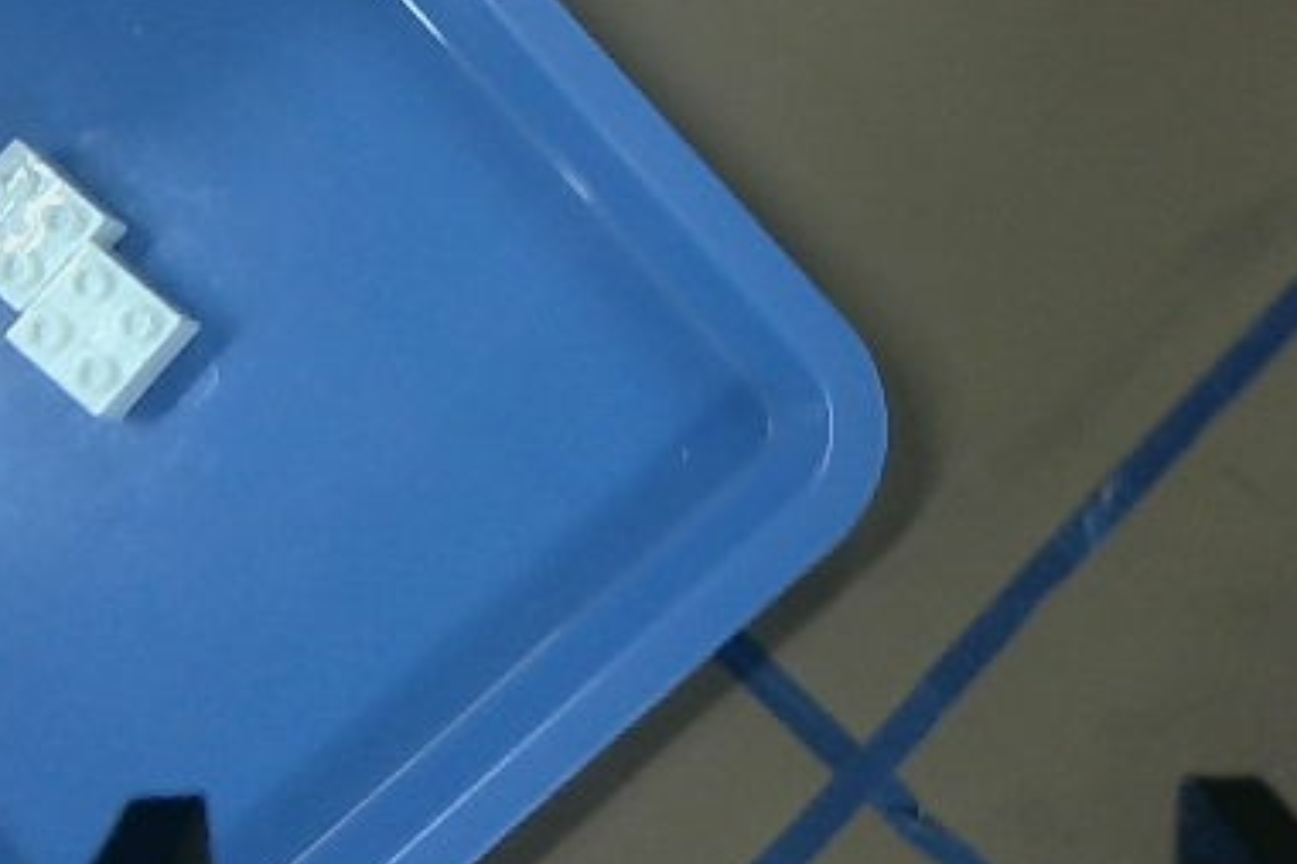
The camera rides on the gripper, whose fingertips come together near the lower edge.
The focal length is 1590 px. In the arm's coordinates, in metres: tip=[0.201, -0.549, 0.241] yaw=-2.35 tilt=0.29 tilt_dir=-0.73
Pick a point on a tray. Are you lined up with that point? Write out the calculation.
Tray: pixel (510, 414)
Where the gripper would land: (638, 664)
Error right in the picture ≈ -0.031 m
Error up in the picture ≈ 0.061 m
Picture right, in the arm's axes = (cos(yaw), sin(yaw)) = (cos(-2.35), sin(-2.35)) = (-0.703, -0.711)
Picture up, in the arm's axes = (-sin(yaw), cos(yaw)) = (0.711, -0.703)
Move = error right * picture right + error up * picture up = -0.031 * (-0.703, -0.711) + 0.061 * (0.711, -0.703) = (0.065, -0.021) m
New position = tip + move = (0.201, -0.549) + (0.065, -0.021) = (0.266, -0.570) m
Length of the move = sqrt(0.065^2 + (-0.021)^2) = 0.068 m
Lined up (within 0.02 m)? 0.068 >= 0.02, so no
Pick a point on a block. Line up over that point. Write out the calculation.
Block: pixel (100, 336)
Where the gripper would land: (638, 664)
Error right in the picture ≈ -0.131 m
Error up in the picture ≈ 0.081 m
Picture right, in the arm's axes = (cos(yaw), sin(yaw)) = (cos(-2.35), sin(-2.35)) = (-0.703, -0.711)
Picture up, in the arm's axes = (-sin(yaw), cos(yaw)) = (0.711, -0.703)
Move = error right * picture right + error up * picture up = -0.131 * (-0.703, -0.711) + 0.081 * (0.711, -0.703) = (0.150, 0.036) m
New position = tip + move = (0.201, -0.549) + (0.150, 0.036) = (0.351, -0.513) m
Length of the move = sqrt(0.150^2 + 0.036^2) = 0.154 m
Lined up before moving (within 0.02 m)? 0.154 >= 0.02, so no
